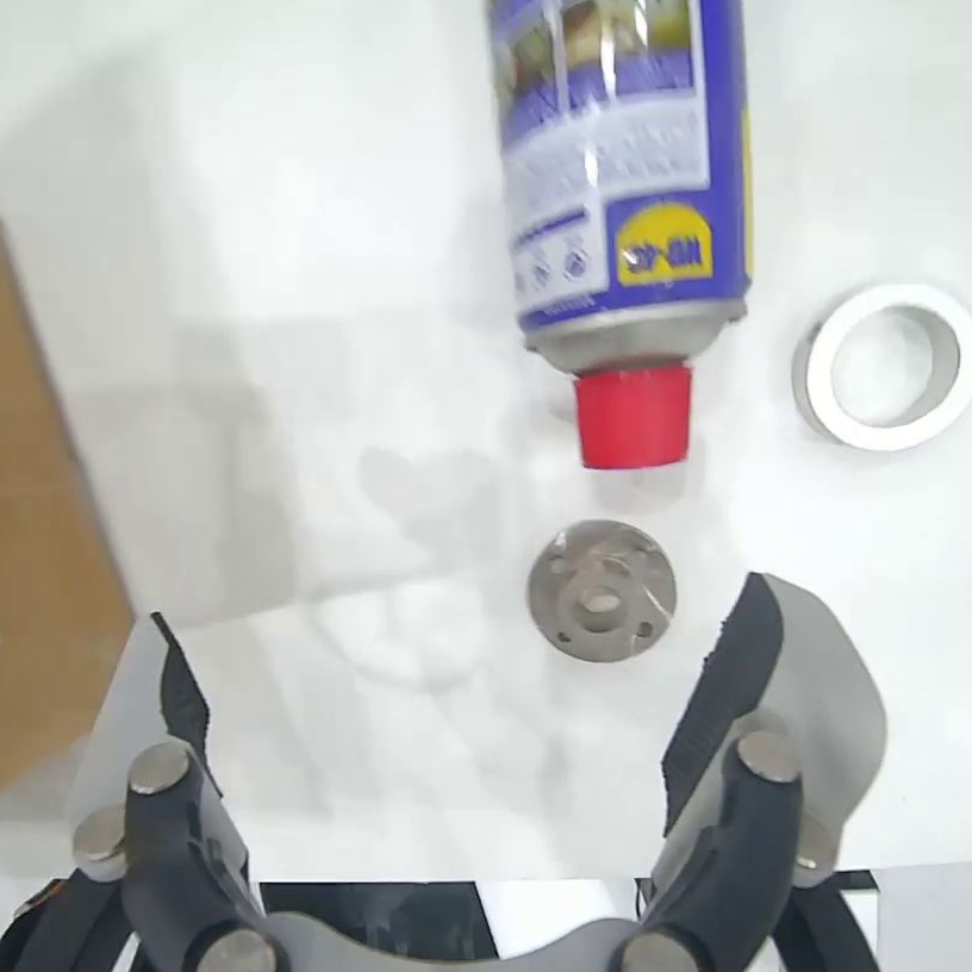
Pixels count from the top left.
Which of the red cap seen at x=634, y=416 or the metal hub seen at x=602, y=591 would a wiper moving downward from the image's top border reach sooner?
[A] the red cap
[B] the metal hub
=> [A]
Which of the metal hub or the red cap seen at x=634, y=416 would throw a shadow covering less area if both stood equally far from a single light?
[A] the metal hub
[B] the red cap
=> [B]
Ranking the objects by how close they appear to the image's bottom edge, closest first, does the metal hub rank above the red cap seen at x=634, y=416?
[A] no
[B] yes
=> [B]
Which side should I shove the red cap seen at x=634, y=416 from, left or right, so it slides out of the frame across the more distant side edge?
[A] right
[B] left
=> [A]
